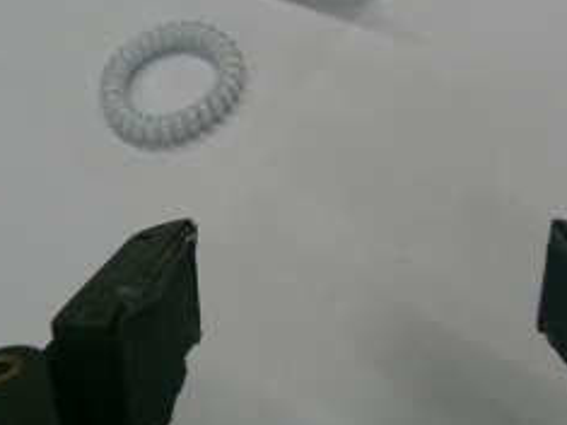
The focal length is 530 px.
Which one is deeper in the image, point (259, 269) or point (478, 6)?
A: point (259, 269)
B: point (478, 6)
B
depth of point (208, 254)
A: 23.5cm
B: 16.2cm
B
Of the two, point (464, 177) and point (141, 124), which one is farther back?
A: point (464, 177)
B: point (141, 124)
B
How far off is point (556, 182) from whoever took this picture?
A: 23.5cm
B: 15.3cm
B
